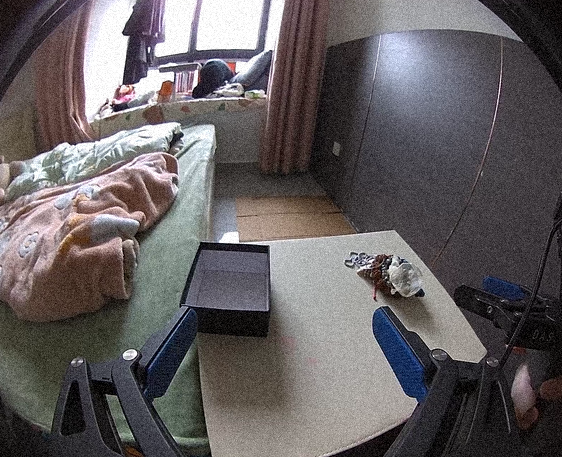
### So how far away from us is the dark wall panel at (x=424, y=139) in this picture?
27.0 inches

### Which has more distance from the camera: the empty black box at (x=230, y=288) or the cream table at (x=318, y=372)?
The empty black box

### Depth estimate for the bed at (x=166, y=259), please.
13.4 inches

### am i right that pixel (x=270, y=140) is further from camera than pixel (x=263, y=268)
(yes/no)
Yes

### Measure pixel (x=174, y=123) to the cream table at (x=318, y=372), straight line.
43.6 inches

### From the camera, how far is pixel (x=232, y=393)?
7.3 inches

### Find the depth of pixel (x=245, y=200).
56.1 inches

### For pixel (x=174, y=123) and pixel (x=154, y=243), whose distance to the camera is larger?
Pixel (x=174, y=123)

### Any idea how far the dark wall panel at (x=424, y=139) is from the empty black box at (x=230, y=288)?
34.3 inches

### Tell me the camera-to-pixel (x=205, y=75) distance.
58.1 inches

